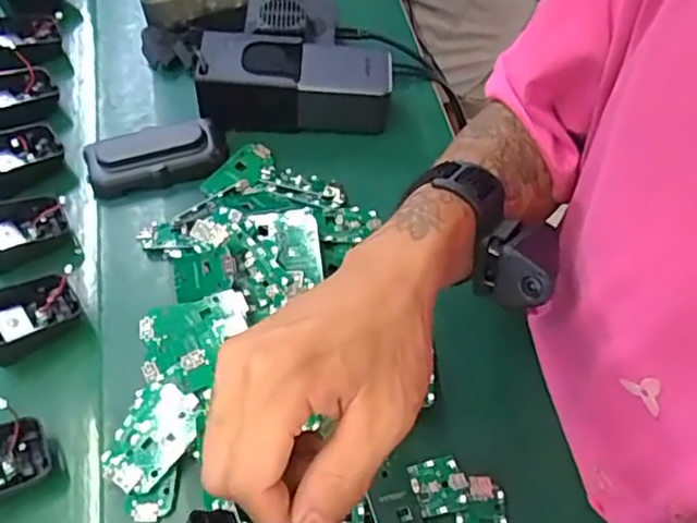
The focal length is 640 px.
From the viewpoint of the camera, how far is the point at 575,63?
0.339m

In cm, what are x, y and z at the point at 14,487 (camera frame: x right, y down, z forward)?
(-19.8, 13.4, 38.1)

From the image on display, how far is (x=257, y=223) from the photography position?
45.9cm

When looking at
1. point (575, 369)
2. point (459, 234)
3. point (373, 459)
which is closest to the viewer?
point (373, 459)

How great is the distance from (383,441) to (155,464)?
0.199 m

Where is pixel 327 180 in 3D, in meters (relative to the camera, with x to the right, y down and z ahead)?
(-0.017, -0.066, 0.525)

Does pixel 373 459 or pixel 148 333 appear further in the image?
pixel 148 333

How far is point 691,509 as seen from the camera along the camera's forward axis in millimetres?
294

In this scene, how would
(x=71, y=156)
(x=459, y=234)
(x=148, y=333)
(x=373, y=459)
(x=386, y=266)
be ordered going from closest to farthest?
(x=373, y=459)
(x=386, y=266)
(x=459, y=234)
(x=148, y=333)
(x=71, y=156)

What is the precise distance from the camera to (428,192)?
0.338 m

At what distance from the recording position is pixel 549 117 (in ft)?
1.260

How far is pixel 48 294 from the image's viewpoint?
457 mm

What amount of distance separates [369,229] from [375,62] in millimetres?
144

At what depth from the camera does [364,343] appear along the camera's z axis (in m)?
0.244

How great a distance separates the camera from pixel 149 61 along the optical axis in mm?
587

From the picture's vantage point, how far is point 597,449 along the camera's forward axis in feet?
1.197

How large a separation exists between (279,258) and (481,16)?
542mm

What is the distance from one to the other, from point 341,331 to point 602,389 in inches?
6.75

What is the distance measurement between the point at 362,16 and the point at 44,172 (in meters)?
0.313

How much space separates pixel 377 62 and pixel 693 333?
34.4 centimetres

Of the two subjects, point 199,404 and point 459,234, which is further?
point 199,404

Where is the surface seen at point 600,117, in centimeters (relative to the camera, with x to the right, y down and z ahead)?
(13.2, -7.6, 33.8)
